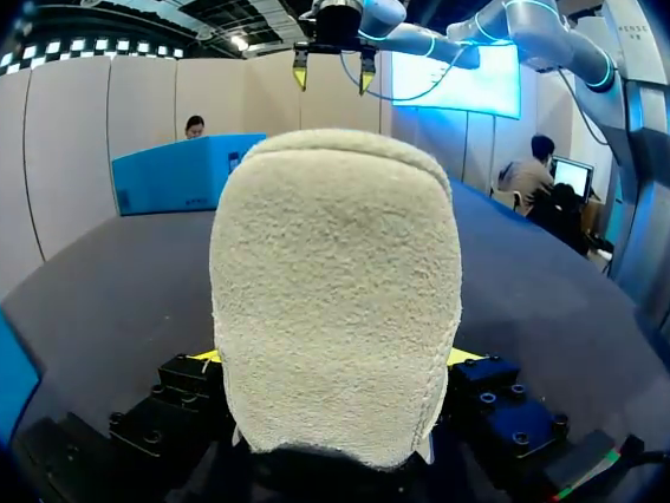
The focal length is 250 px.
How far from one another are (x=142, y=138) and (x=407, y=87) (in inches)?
94.43

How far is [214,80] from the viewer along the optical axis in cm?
195.6

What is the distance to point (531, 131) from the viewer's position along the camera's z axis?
1489 mm

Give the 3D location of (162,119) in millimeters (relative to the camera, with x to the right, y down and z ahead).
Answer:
(-1671, -1261, 1735)

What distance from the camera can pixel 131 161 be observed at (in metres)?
0.376

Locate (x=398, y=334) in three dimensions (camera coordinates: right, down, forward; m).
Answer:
(0.013, 0.017, 0.047)

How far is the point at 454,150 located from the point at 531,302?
2.142 metres

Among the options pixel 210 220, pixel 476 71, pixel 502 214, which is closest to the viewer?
pixel 210 220

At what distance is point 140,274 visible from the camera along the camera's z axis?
0.220 metres

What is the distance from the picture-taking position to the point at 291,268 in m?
0.047

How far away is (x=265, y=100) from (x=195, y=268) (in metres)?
2.657

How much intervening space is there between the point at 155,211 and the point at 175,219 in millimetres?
103

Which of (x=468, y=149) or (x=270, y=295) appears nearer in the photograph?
(x=270, y=295)

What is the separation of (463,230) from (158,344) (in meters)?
0.394

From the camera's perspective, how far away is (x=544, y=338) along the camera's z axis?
139mm

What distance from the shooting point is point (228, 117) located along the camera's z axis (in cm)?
226.3

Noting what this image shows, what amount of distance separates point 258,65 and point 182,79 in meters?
0.849

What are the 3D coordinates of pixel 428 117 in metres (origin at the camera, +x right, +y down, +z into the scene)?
(0.816, -1.178, 1.861)

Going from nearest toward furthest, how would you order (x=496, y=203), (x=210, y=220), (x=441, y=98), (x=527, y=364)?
(x=527, y=364) → (x=210, y=220) → (x=496, y=203) → (x=441, y=98)

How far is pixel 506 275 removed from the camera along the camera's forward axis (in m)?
0.227

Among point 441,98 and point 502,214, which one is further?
point 441,98

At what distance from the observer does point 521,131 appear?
1.520m
